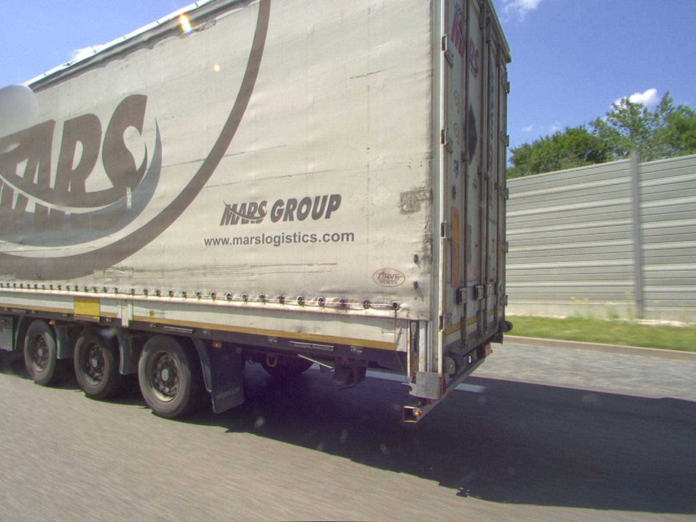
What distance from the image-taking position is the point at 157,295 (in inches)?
168

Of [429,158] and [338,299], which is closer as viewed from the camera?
[429,158]

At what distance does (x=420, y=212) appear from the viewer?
9.76 feet

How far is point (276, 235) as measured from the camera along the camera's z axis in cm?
354

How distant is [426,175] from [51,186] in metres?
4.94

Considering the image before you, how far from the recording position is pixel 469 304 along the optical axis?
279cm

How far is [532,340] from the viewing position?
4968mm

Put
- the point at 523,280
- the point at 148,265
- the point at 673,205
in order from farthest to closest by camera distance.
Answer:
the point at 673,205 → the point at 148,265 → the point at 523,280

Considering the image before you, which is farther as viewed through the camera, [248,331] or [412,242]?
[248,331]

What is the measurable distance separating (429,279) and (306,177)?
1.28 m

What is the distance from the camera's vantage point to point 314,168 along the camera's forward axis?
3381 millimetres

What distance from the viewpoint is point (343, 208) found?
128 inches

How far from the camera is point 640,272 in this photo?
1107cm

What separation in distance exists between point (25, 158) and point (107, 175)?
1.98 meters

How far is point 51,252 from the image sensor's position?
5294 mm

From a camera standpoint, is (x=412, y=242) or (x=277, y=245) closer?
(x=412, y=242)

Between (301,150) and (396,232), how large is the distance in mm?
1080

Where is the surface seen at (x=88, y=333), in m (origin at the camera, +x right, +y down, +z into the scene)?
(-3.30, 0.88, 5.23)

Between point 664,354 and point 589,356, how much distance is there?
1.08m

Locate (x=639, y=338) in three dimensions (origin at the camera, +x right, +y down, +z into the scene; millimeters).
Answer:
(5616, 1441, 8566)

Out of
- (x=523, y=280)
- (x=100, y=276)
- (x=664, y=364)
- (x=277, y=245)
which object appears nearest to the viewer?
(x=277, y=245)

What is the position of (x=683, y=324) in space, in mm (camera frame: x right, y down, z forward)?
(7745, 1427, 10346)

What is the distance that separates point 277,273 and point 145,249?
1.76 meters
